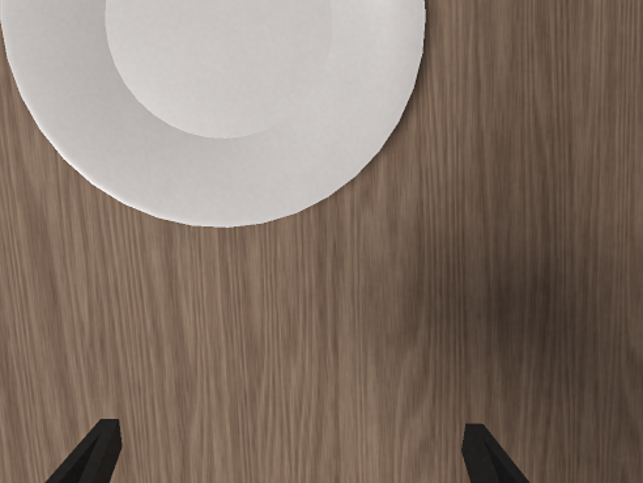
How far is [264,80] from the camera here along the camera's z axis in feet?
0.816

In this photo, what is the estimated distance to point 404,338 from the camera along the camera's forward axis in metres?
0.273

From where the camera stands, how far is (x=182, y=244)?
0.850 feet

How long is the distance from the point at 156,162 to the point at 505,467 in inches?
7.04

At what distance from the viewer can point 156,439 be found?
0.886ft

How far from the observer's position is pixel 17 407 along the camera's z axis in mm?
263

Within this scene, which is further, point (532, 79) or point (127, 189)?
point (532, 79)

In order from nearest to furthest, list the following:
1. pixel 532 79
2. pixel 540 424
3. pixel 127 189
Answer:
1. pixel 127 189
2. pixel 532 79
3. pixel 540 424

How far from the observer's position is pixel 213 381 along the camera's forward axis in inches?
10.57

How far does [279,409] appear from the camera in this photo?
273mm

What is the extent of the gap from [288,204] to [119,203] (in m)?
0.069

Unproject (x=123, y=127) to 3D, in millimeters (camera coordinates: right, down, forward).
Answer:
(-75, -43, 241)

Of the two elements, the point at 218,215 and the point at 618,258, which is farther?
the point at 618,258

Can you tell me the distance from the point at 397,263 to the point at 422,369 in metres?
0.048

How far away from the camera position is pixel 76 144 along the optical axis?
9.30 inches

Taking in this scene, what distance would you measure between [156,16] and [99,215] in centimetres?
8.0

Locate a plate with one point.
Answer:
[216,93]

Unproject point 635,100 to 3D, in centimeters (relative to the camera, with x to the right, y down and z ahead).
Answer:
(13.1, -5.9, 26.6)
